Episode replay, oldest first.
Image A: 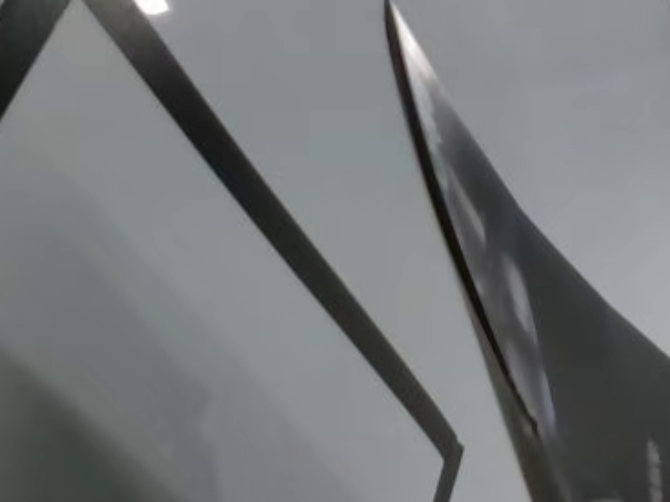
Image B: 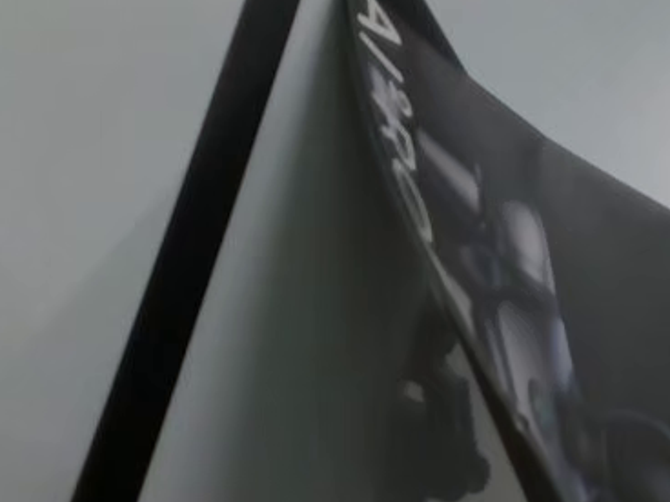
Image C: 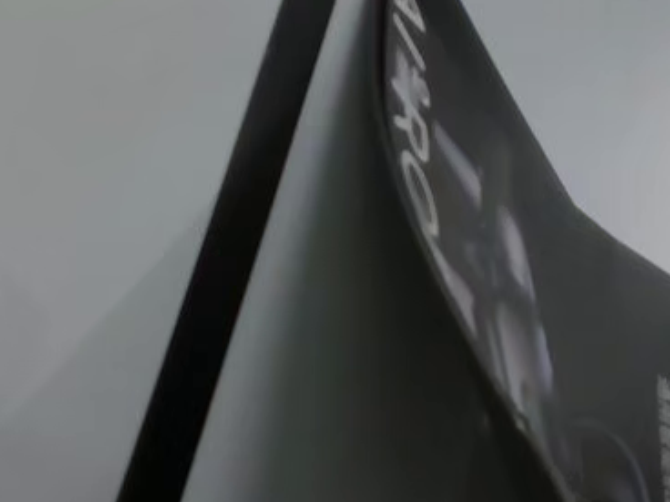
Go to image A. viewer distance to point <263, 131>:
15 inches
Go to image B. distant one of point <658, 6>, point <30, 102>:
point <658, 6>
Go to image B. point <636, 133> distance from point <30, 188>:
13 inches
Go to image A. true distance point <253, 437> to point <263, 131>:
4 inches
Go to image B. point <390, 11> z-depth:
11 inches
